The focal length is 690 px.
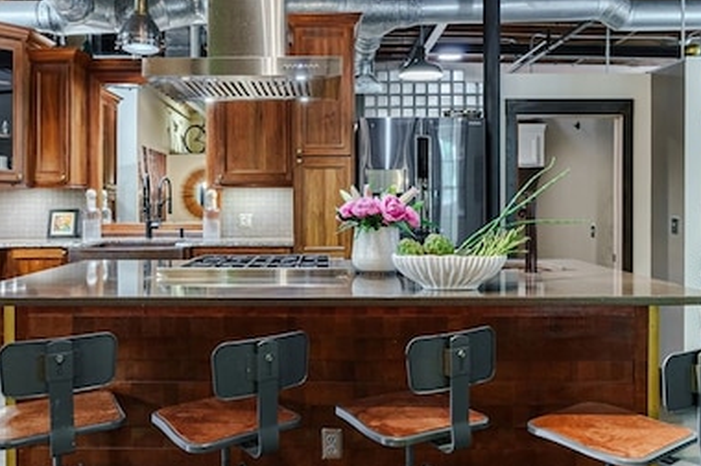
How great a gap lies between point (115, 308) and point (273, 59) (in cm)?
130

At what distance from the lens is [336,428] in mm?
2666

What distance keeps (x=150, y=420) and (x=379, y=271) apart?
112 cm

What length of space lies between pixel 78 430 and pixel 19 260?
358 cm

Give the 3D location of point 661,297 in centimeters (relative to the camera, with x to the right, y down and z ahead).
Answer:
(108, 22, 249)

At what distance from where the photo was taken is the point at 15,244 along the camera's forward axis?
17.2ft

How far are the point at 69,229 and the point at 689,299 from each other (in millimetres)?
4888

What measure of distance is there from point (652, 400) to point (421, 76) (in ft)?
14.9

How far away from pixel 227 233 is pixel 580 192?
15.1ft

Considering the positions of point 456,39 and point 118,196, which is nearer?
point 118,196

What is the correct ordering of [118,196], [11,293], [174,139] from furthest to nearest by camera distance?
[174,139] > [118,196] > [11,293]

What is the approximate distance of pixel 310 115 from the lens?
5187 millimetres

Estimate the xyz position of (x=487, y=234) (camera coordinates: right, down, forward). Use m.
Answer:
(0.54, 0.00, 2.75)

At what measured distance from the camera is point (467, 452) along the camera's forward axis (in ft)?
8.85

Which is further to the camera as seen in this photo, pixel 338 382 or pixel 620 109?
pixel 620 109

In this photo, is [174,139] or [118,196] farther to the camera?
[174,139]

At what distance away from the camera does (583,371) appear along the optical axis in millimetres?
2710

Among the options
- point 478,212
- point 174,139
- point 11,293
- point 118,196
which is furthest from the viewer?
point 174,139

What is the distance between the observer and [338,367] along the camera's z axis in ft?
8.70

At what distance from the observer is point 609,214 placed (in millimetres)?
7472

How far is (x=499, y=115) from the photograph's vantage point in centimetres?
486

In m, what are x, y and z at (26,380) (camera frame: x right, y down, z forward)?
(-0.95, 0.43, 1.99)

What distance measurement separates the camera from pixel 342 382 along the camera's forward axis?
2653mm
